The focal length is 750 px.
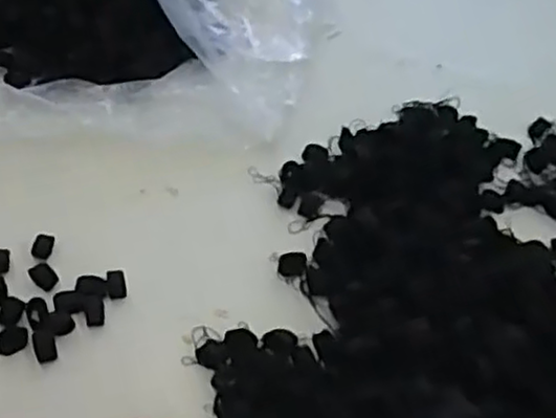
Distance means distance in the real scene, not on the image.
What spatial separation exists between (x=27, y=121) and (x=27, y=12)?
111mm

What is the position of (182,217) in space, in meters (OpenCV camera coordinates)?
(-0.060, 0.005, 0.468)

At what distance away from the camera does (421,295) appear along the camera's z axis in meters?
0.409

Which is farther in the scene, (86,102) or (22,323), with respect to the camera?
(86,102)

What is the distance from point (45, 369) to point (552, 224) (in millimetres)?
338

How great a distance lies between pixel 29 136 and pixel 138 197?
0.081 meters

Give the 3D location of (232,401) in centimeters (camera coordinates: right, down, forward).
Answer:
(-2.4, 9.6, 38.5)

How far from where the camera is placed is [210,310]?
42.4 centimetres

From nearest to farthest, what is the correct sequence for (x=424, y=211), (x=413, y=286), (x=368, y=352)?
(x=368, y=352)
(x=413, y=286)
(x=424, y=211)

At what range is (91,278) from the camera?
1.352 feet

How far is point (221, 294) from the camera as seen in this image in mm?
432

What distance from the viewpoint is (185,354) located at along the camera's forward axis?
0.403 metres

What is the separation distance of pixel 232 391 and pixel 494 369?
12.2 centimetres

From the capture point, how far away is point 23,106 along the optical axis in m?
0.469

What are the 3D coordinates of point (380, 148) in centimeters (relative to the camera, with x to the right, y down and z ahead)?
(6.6, -4.1, 52.3)

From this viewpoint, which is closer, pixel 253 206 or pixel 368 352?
pixel 368 352

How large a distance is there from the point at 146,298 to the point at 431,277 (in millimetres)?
154

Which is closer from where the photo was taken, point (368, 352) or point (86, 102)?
point (368, 352)

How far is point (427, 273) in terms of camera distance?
424 millimetres

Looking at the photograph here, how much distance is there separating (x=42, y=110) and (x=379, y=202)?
224mm

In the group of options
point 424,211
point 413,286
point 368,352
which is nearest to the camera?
point 368,352

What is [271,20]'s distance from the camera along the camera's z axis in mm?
587

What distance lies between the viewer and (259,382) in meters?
0.389
